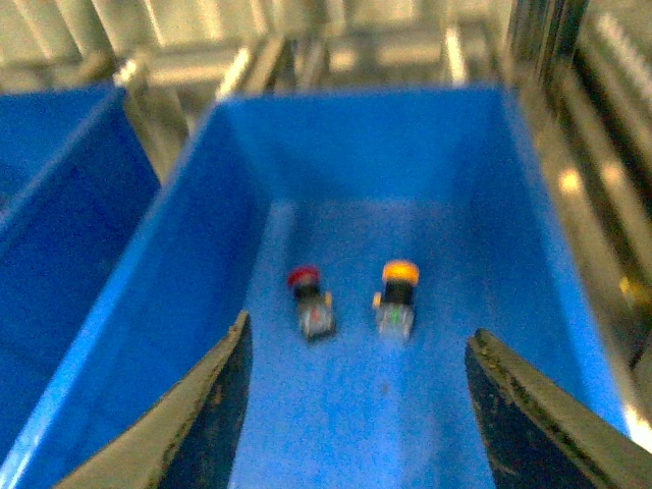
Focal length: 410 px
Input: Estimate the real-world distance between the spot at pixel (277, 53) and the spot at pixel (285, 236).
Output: 59.8 cm
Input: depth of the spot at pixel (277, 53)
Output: 95.8 cm
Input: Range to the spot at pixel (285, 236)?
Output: 56.6 cm
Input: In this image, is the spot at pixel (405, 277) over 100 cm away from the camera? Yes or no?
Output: no
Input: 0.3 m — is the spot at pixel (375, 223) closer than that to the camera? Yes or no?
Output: no
